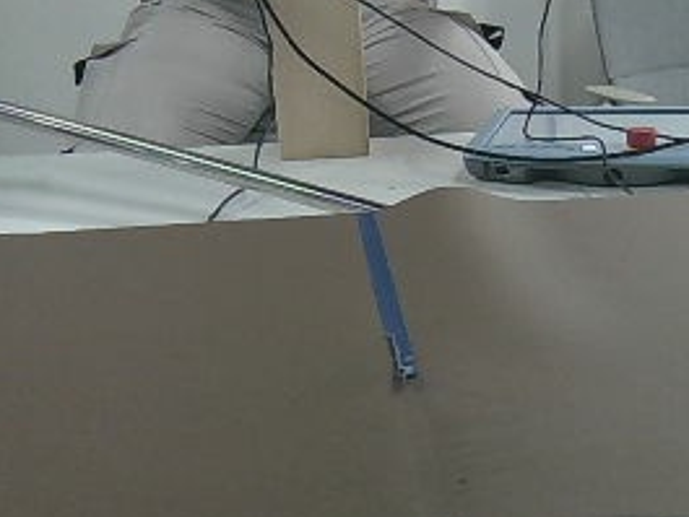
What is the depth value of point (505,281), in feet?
1.9ft.

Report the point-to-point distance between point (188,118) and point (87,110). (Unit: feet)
0.4ft.

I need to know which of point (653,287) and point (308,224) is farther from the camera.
Point (308,224).

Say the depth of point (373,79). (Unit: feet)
5.3ft.

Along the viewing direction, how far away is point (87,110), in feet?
5.1ft.

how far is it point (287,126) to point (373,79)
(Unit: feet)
1.2ft.

